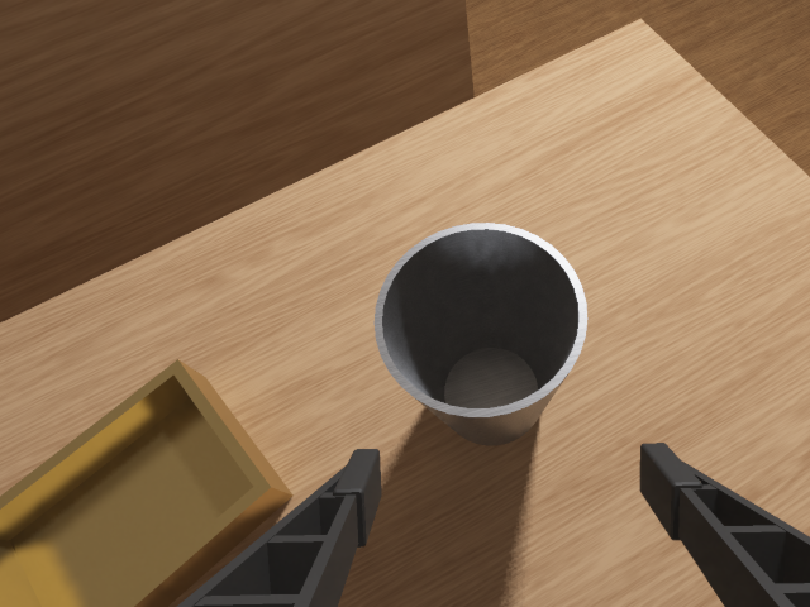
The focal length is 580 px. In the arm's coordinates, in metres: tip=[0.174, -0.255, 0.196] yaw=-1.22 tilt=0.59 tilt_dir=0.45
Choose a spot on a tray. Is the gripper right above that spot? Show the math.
Tray: at (125, 506)
Going straight down, the gripper lands at: (514, 520)
Offset right in the picture: about -0.198 m
Offset up in the picture: about 0.013 m
Picture right, in the arm's axes = (cos(yaw), sin(yaw)) = (cos(-1.22), sin(-1.22)) = (0.344, -0.939)
Picture up, in the arm's axes = (-sin(yaw), cos(yaw)) = (0.939, 0.344)
Move = offset right * picture right + offset up * picture up = -0.198 * (0.344, -0.939) + 0.013 * (0.939, 0.344) = (-0.056, 0.190) m
New position = tip + move = (0.174, -0.255) + (-0.056, 0.190) = (0.118, -0.065) m
Distance to move = sqrt((-0.056)^2 + 0.190^2) = 0.198 m
Lined up (within 0.02 m)? 0.198 >= 0.02, so no
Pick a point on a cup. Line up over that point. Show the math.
Cup: at (481, 328)
Going straight down, the gripper lands at: (514, 520)
Offset right in the picture: about -0.011 m
Offset up in the picture: about 0.091 m
Picture right, in the arm's axes = (cos(yaw), sin(yaw)) = (cos(-1.22), sin(-1.22)) = (0.344, -0.939)
Picture up, in the arm's axes = (-sin(yaw), cos(yaw)) = (0.939, 0.344)
Move = offset right * picture right + offset up * picture up = -0.011 * (0.344, -0.939) + 0.091 * (0.939, 0.344) = (0.082, 0.042) m
New position = tip + move = (0.174, -0.255) + (0.082, 0.042) = (0.256, -0.213) m
Distance to move = sqrt(0.082^2 + 0.042^2) = 0.092 m
Lined up to begin with (within 0.02 m)? 0.092 >= 0.02, so no
